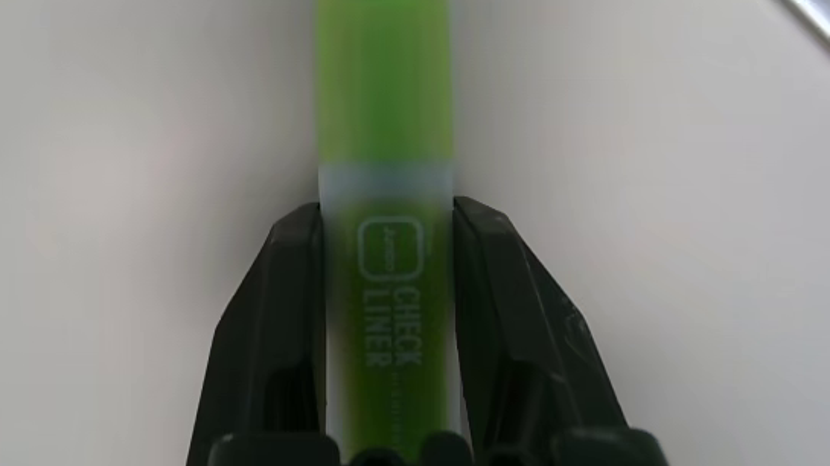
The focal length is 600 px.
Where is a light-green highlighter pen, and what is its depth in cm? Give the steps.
Pixel: (384, 200)
Edge pixels: (325, 221), (451, 218)
Size in the image = √((451 - 325)² + (221 - 218)²) = 126 px
Actual size ≈ 2.3 cm
Depth = focal length × actual size / size in the image = 600 × 2.3 / 126 = 11.0 cm
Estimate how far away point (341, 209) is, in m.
0.111
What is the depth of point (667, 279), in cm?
12.9
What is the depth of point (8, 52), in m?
0.146
